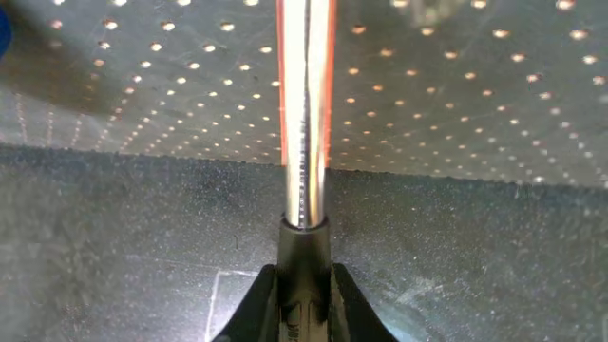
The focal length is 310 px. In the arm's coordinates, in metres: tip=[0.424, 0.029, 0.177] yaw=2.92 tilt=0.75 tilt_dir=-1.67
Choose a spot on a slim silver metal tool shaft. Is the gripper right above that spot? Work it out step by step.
Slim silver metal tool shaft: at (306, 142)
Where the gripper would land: (303, 269)
Error right in the image: about 0.003 m
Error up in the image: about 0.030 m
Image right, in the arm's axes = (cos(yaw), sin(yaw)) = (cos(2.92), sin(2.92)) = (-0.976, 0.220)
Image up, in the arm's axes = (-sin(yaw), cos(yaw)) = (-0.220, -0.976)
Move = error right * image right + error up * image up = 0.003 * (-0.976, 0.220) + 0.030 * (-0.220, -0.976) = (-0.010, -0.029) m
Goal = tip + move = (0.424, 0.029) + (-0.010, -0.029) = (0.414, 0.000) m
Length of the move = sqrt((-0.010)^2 + (-0.029)^2) = 0.031 m
Lined up (within 0.02 m)? 0.031 >= 0.02, so no
